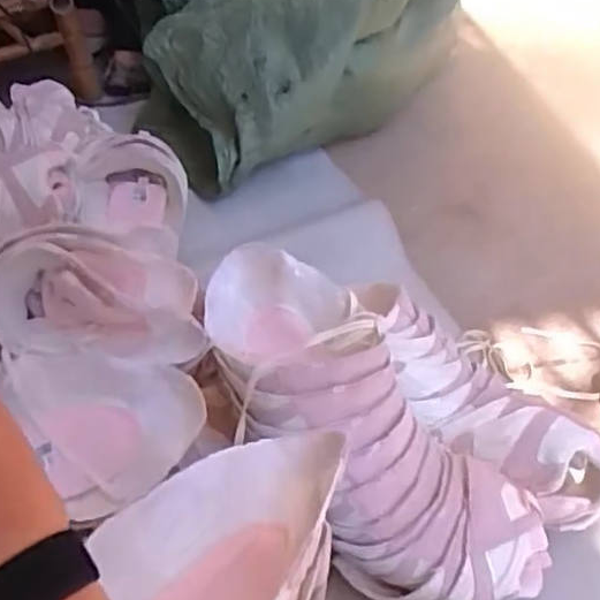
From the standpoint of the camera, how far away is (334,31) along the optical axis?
1.14 meters

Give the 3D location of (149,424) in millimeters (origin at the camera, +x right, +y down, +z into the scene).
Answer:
(-143, 114, 734)

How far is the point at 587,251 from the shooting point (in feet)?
3.68

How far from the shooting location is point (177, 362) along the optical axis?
74.0cm

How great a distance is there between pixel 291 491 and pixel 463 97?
100.4cm

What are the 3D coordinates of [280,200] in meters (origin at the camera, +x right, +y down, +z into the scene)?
(-0.033, -0.169, 1.254)

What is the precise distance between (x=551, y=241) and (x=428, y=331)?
0.43 metres

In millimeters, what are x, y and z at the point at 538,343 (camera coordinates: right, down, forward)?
(317, 54, 1028)

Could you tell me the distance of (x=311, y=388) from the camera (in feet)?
2.27

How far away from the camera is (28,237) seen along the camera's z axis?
30.62 inches

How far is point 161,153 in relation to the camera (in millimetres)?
1128

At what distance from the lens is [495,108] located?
132.1 cm

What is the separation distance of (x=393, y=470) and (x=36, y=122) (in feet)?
2.81

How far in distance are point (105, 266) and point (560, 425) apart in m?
0.48

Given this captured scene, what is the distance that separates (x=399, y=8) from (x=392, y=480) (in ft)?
2.56

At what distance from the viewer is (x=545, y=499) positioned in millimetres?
764

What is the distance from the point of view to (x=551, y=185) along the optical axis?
1199 mm

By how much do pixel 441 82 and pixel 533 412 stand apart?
0.79m
